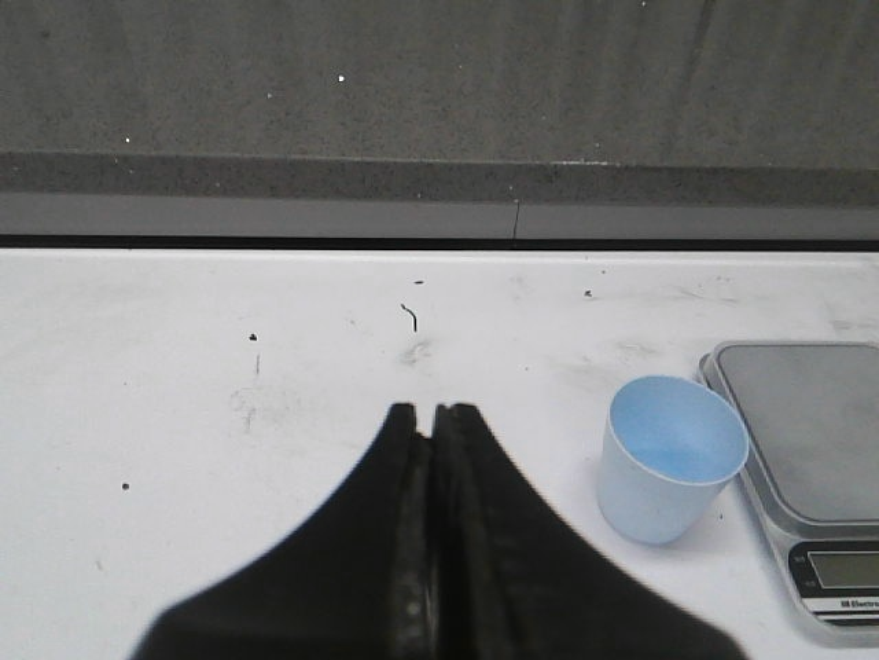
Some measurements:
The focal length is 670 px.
**Question:** Would a 60 mm slot accommodate the cup widthwise? Answer yes or no.
**Answer:** No

**Question:** The cup: how long? Tell me briefly.
**Answer:** Somewhere around 101 mm.

**Question:** Give me the depth of the cup. Tell me briefly.
**Answer:** Its depth is about 427 mm.

